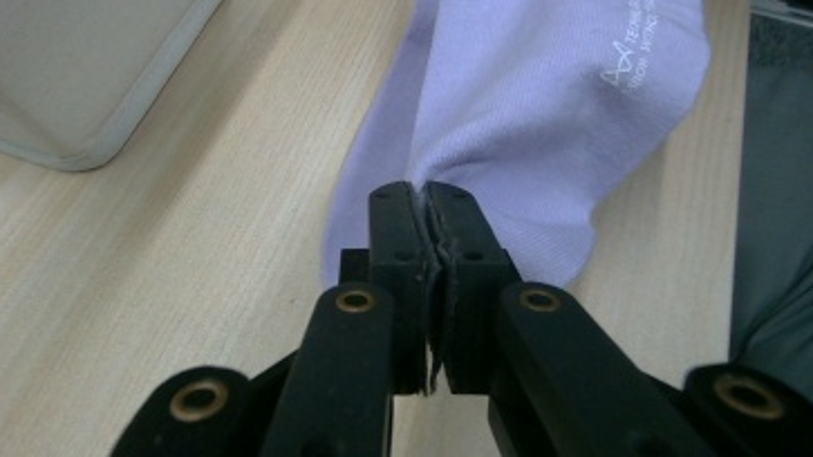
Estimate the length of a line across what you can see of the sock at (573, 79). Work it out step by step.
Physical size ~ 7.2 cm
Endpoints: (437, 21), (676, 123)
Size in the image = sqrt((676 - 437)**2 + (123 - 21)**2) = 260 px
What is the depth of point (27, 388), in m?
0.135
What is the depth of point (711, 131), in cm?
18.0
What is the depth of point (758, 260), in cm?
23.0
